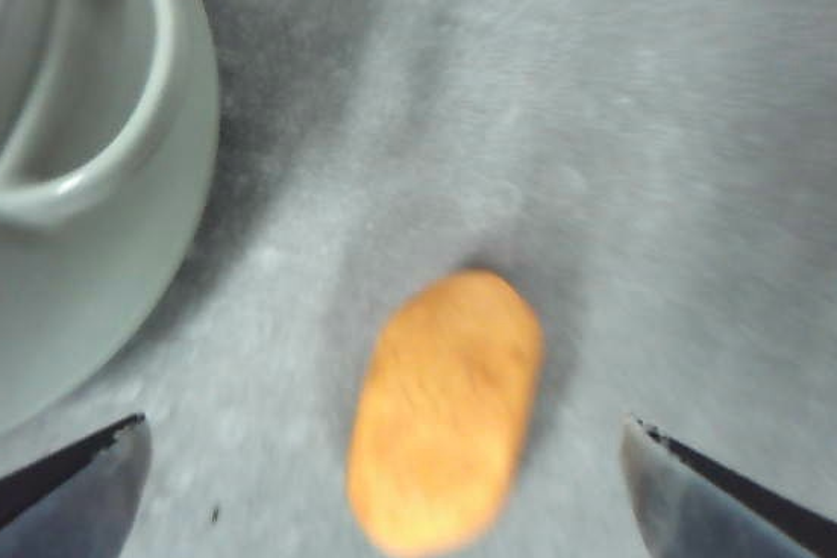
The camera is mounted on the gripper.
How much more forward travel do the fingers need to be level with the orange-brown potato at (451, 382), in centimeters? 6.5
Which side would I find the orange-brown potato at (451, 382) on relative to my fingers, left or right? right
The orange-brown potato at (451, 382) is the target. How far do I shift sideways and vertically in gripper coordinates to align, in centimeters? 1.5 to the right and 2.3 down
